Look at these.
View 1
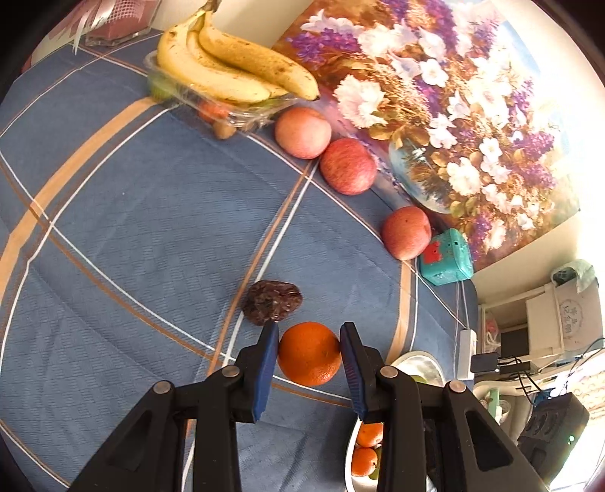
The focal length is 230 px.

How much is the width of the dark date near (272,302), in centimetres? 3.6
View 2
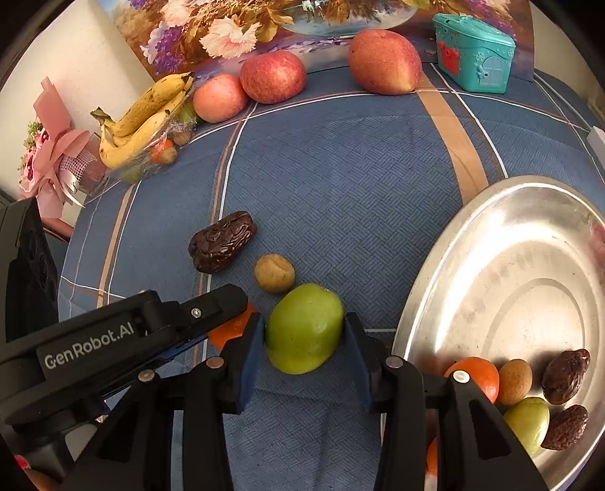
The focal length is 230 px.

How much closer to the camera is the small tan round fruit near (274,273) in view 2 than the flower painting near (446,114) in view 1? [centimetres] 9.3
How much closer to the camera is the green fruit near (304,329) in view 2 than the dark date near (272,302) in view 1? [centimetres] 7.3
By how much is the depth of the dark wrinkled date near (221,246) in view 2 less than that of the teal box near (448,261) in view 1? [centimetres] 17.9
